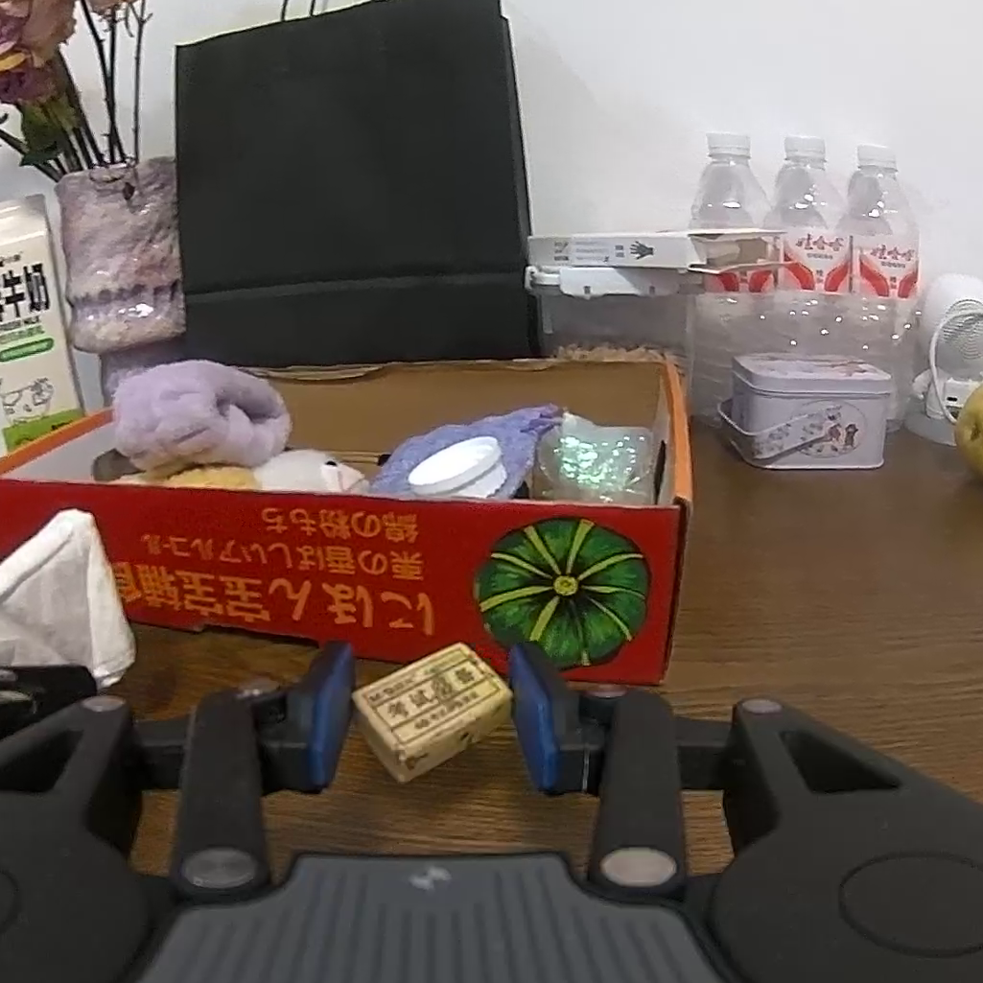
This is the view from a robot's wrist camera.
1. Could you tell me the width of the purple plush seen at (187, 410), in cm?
4.7
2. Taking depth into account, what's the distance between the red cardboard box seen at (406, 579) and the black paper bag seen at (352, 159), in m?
0.319
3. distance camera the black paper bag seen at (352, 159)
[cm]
43.7
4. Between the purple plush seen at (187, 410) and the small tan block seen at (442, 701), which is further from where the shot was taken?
purple plush
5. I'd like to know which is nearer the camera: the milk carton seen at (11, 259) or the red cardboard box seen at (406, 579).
red cardboard box
